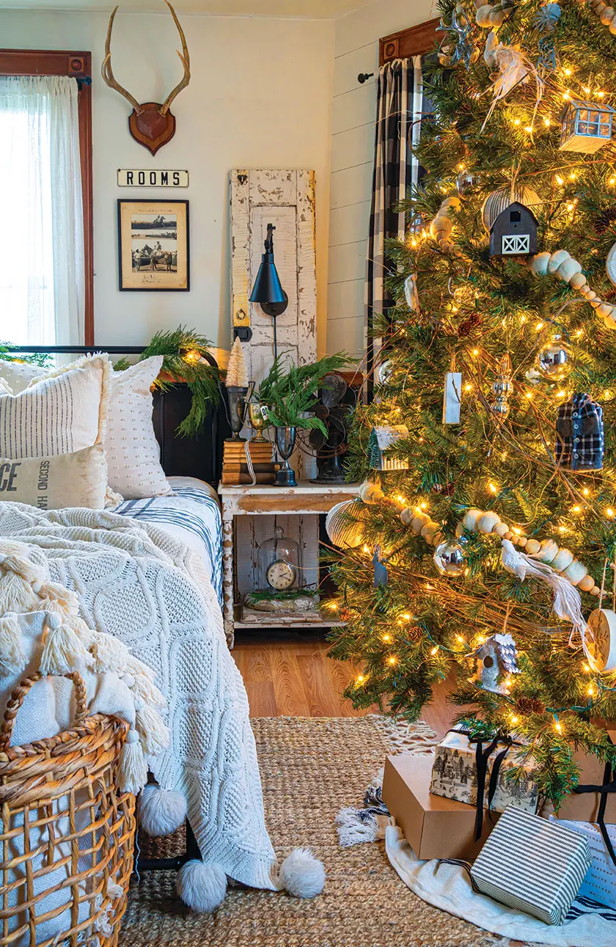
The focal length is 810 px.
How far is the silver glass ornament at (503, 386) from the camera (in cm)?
154.6
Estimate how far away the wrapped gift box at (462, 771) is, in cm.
164.3
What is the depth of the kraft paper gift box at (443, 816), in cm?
164.7
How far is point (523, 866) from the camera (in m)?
1.497
